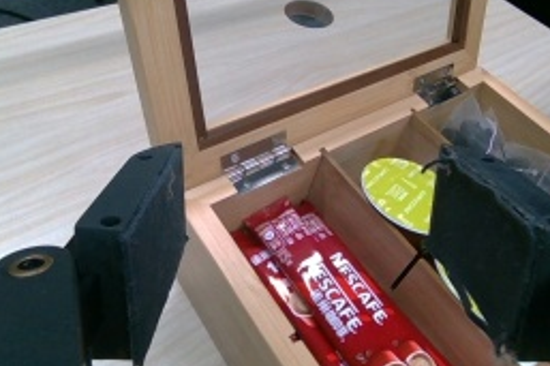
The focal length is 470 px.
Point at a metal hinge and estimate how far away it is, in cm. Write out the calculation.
Position in the image: (257, 163)
Edge pixels: (251, 144), (267, 181)
Apparent size = sqrt((267 - 251)**2 + (181 - 144)**2) = 40 px
Real size ~ 2.0 cm
Distance from the camera = focal length * real size / apparent size = 470 * 2.0 / 40 = 23.5 cm
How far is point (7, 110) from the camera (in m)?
0.32
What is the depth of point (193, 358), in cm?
23.5
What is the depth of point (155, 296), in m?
0.08
